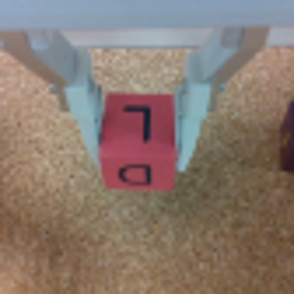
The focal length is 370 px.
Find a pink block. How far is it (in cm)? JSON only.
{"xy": [138, 152], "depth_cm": 17.6}
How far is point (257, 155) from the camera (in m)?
0.253
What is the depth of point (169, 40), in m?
0.299
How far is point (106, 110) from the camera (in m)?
0.188
